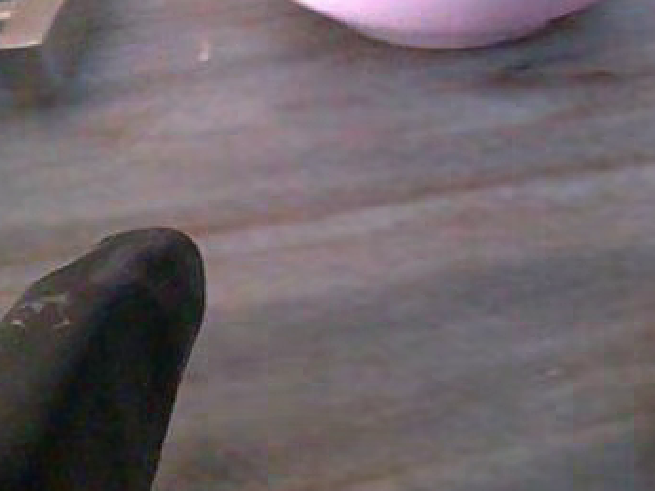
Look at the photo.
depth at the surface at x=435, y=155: 152mm
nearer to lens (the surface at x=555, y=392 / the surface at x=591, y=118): the surface at x=555, y=392
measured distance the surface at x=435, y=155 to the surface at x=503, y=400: 58mm
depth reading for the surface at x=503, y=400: 110mm
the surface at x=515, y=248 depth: 131mm
